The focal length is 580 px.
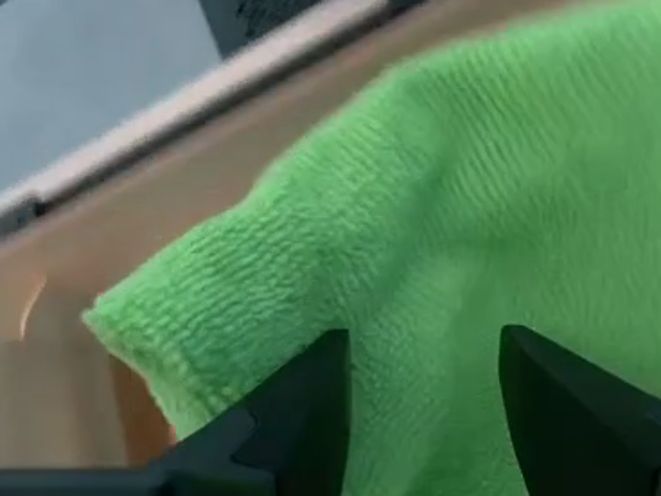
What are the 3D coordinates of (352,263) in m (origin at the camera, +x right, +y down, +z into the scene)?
(0.004, 0.003, 0.105)

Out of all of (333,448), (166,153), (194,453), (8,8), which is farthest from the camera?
(8,8)

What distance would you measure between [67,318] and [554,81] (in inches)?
5.83

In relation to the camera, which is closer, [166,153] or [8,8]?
[166,153]

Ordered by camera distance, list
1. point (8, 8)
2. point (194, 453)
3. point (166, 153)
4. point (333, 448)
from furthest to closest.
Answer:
1. point (8, 8)
2. point (166, 153)
3. point (333, 448)
4. point (194, 453)

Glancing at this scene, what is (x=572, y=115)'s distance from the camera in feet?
0.34

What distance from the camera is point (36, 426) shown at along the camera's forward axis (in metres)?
0.16

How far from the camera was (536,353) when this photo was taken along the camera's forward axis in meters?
0.09

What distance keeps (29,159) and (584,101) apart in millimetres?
1662

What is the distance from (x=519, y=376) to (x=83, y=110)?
1585 mm

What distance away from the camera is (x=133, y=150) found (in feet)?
0.66

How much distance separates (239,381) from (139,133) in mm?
128

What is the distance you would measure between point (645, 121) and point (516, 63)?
0.084 ft

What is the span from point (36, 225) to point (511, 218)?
0.13 metres

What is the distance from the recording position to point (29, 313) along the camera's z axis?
0.548 feet

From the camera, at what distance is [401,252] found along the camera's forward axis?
0.11 meters

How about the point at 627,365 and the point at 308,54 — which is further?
the point at 308,54

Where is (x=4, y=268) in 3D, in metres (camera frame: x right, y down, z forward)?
(-0.088, 0.006, 0.163)

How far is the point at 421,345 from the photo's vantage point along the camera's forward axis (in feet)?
0.38

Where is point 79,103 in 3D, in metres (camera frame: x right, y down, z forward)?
(-0.626, -0.363, 1.502)

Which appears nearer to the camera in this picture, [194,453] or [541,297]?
[194,453]

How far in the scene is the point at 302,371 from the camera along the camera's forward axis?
0.09 metres

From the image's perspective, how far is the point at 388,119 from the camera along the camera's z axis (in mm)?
106
